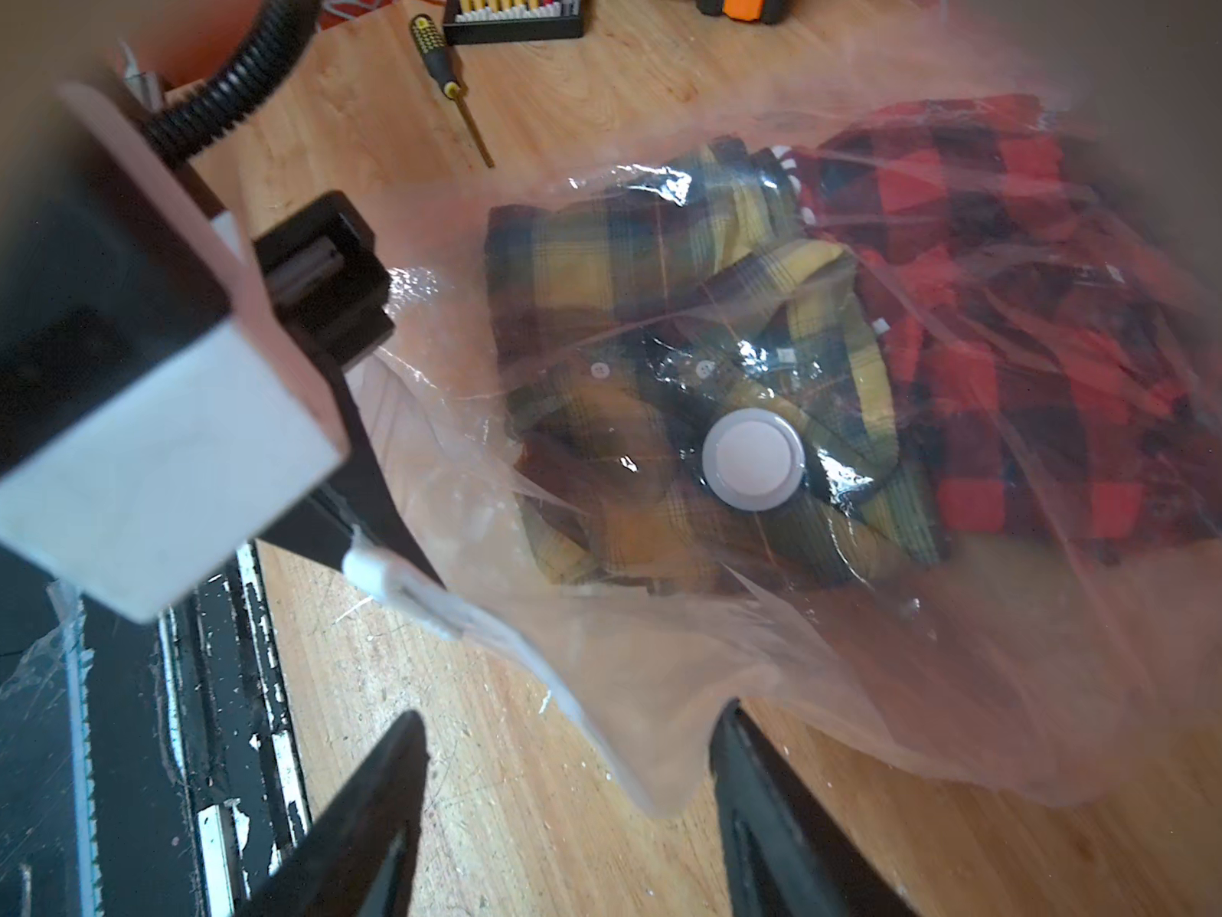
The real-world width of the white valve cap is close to 2.4 in.
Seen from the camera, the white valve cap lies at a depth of 12.6 in.
